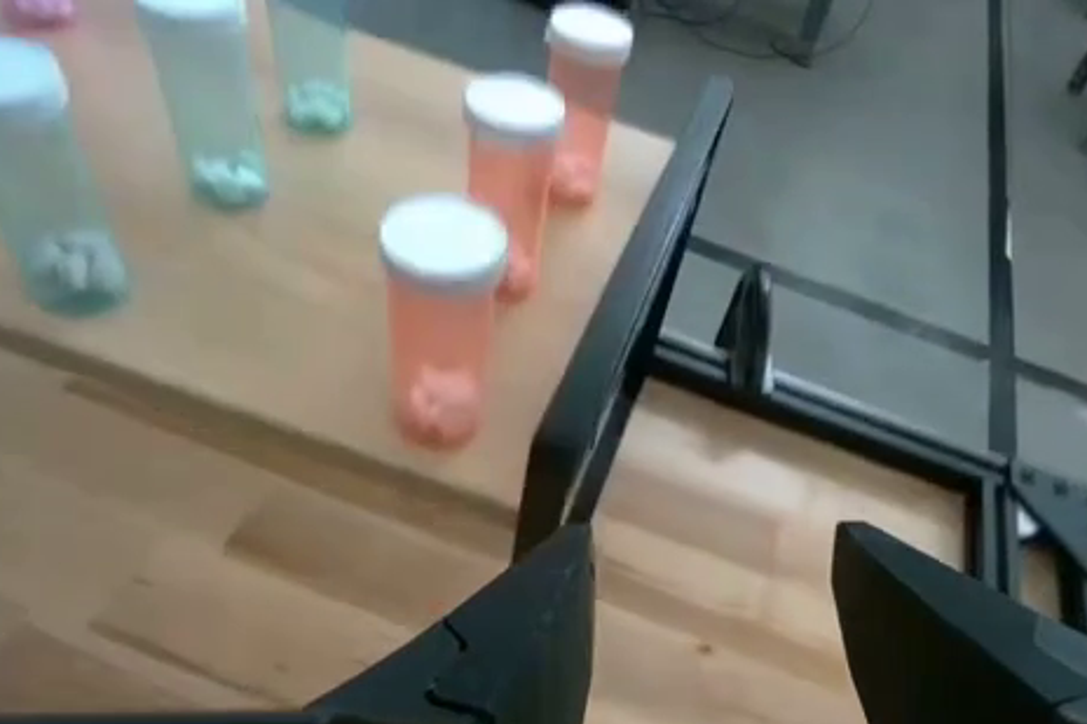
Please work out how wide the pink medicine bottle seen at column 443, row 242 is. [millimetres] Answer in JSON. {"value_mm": 23}
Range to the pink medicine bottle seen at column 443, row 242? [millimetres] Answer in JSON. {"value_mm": 161}
